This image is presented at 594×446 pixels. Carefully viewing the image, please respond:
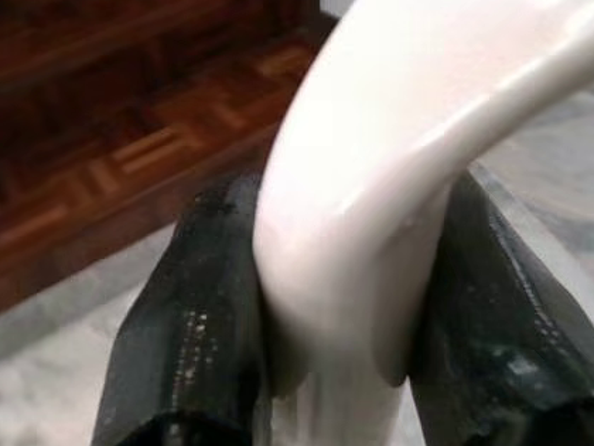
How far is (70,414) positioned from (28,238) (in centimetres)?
28.0

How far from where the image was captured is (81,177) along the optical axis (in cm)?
97.9

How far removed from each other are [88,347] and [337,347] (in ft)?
3.178

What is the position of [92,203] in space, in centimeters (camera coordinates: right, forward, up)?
(-33.8, 93.1, 3.3)

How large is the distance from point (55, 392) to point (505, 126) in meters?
0.957

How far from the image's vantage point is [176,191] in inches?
38.65

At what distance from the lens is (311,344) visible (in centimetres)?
6.8

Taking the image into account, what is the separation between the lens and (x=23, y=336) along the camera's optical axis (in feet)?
3.087

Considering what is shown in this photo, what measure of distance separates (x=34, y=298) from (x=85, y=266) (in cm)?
9.3

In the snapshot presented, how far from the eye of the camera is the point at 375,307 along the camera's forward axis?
6.3 centimetres

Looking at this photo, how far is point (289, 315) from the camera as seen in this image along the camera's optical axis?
0.217 feet

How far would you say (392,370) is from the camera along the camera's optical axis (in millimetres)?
75

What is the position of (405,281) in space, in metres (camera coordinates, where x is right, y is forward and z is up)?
(0.011, 0.062, -0.006)

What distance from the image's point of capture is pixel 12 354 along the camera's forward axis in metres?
0.946

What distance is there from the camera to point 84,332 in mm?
970

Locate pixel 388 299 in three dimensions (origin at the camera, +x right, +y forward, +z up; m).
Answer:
(0.010, 0.063, -0.008)
